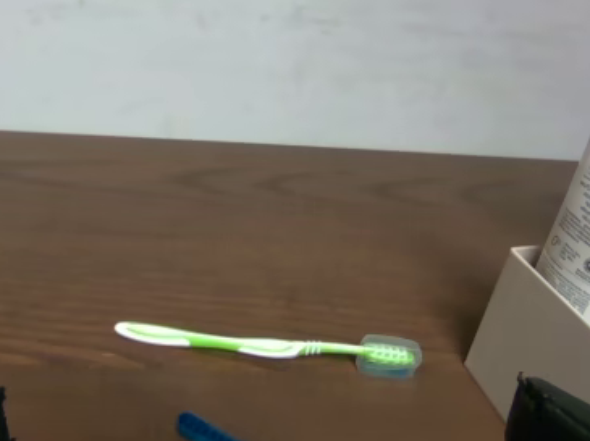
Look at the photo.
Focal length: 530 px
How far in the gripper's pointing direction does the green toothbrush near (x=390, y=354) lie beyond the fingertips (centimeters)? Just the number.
17.8
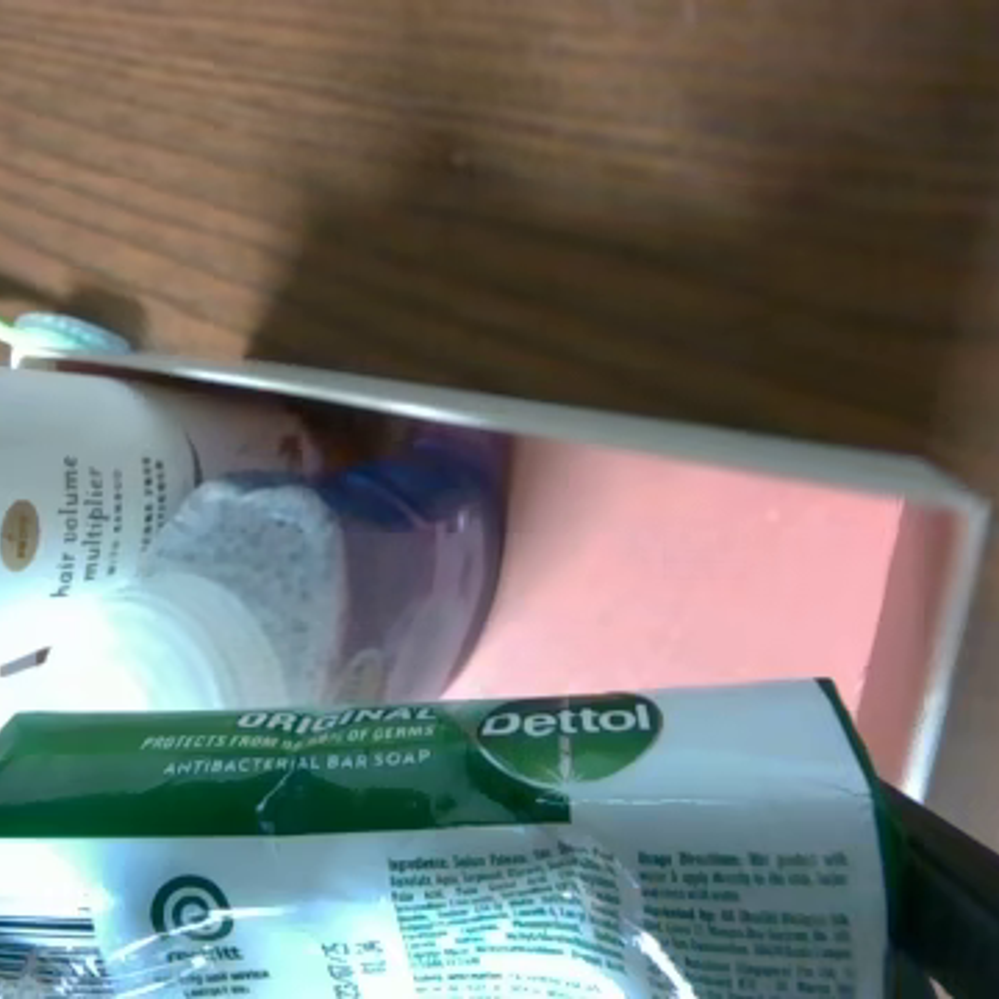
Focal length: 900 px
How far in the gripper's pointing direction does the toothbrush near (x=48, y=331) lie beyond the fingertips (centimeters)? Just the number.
21.9
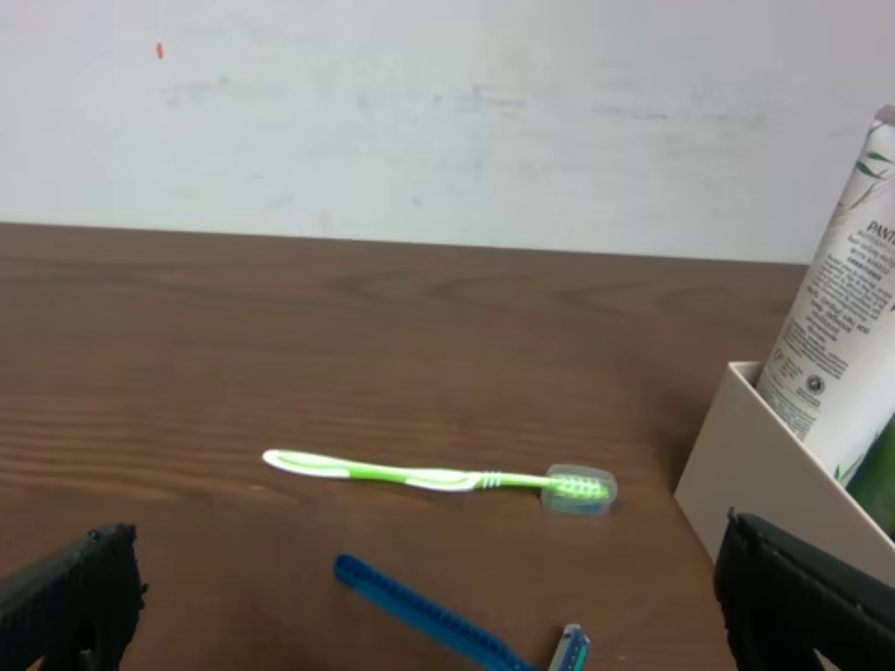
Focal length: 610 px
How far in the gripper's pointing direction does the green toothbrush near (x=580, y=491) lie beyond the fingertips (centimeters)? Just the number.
17.6
